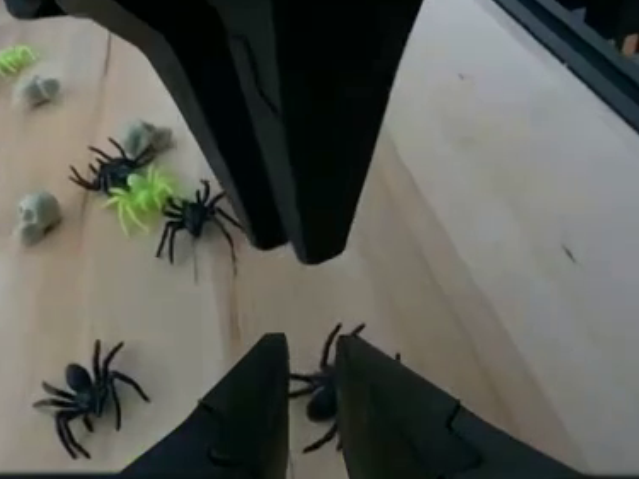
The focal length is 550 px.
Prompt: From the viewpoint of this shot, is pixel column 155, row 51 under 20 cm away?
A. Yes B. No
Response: A.

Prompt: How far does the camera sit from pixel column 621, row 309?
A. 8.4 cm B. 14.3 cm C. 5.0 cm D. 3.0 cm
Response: B.

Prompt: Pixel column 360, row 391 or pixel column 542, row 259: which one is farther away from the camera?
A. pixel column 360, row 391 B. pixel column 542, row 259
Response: B.

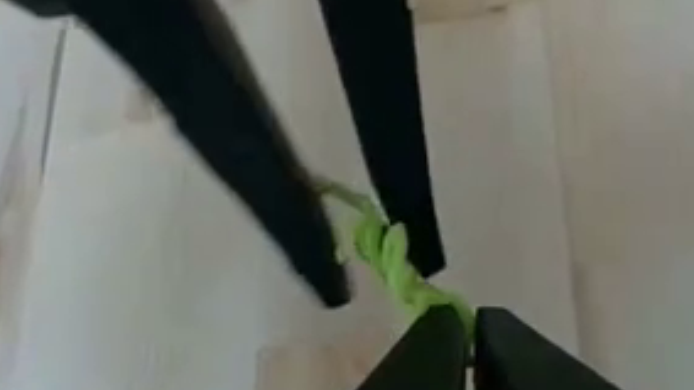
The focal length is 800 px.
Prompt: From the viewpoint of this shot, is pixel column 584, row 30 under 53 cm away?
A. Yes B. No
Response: A.

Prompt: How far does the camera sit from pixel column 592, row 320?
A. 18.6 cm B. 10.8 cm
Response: A.

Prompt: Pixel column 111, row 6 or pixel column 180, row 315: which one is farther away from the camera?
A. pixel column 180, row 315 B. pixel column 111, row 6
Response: A.

